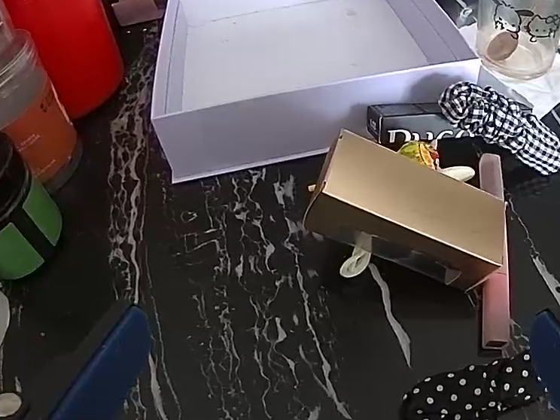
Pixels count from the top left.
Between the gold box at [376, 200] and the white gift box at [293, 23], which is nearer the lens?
The gold box.

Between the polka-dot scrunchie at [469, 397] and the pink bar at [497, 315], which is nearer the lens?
The polka-dot scrunchie.

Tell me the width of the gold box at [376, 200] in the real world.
5.1 centimeters.

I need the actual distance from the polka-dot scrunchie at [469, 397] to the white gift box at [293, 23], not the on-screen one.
36.7 centimeters.

